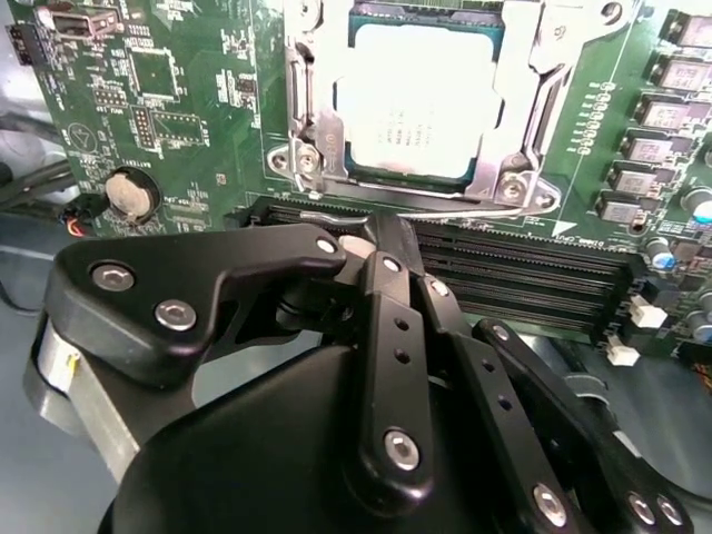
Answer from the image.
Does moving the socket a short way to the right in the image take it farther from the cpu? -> no
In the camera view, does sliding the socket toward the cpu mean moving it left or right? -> right
